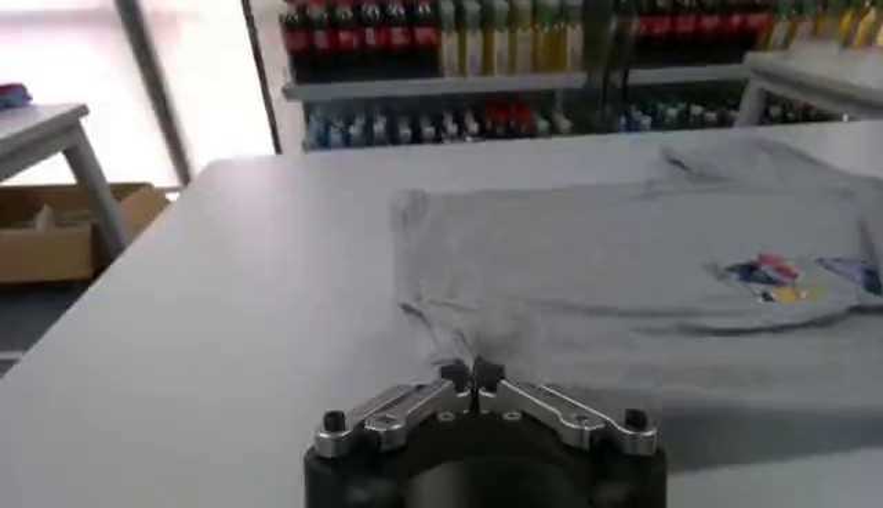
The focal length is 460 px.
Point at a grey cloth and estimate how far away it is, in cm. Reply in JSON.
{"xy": [571, 283], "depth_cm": 36.3}
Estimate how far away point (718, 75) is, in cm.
135.4
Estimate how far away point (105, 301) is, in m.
0.37
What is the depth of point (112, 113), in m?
1.92
